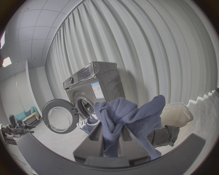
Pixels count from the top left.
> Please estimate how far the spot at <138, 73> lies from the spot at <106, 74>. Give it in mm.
503 mm
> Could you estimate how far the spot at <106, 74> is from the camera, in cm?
42.9 cm
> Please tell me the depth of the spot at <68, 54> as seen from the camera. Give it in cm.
110.7 cm
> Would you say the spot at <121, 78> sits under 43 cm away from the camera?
no
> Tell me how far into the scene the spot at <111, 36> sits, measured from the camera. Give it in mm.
703 mm
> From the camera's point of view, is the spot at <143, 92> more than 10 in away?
yes
